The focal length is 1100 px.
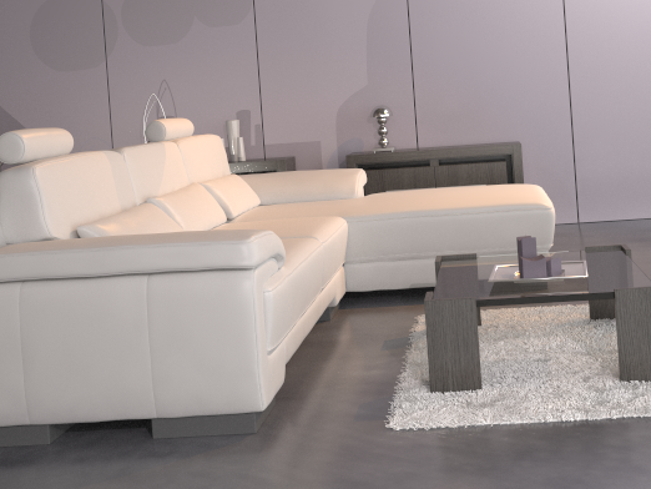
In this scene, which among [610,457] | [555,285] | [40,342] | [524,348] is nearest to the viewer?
[610,457]

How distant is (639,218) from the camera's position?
6.96 m

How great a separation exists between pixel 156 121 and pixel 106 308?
2.02 meters

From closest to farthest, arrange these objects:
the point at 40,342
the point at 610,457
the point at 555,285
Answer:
the point at 610,457 → the point at 40,342 → the point at 555,285

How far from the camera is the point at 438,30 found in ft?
22.9

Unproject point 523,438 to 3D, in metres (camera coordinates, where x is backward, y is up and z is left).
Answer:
(-2.81, -0.48, -0.50)

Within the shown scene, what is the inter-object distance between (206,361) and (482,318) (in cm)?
152

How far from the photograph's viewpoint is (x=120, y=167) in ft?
13.2

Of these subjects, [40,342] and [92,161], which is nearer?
[40,342]

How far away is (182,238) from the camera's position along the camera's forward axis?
120 inches

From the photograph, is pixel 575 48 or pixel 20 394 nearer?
pixel 20 394

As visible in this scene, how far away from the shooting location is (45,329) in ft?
10.1

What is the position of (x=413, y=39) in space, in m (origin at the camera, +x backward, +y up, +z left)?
(-7.00, 1.32, -0.56)

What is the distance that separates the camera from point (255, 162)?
683 centimetres

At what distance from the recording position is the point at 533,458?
266 centimetres

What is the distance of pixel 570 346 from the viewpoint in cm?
369

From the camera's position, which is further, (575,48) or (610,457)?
(575,48)

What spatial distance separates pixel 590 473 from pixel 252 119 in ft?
16.4

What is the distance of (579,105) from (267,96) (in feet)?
6.62

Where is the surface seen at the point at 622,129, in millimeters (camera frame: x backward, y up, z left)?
(-6895, 727, -1896)

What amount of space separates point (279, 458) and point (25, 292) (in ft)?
2.75

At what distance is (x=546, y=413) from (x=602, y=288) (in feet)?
1.53

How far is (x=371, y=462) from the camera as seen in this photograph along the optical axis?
275cm
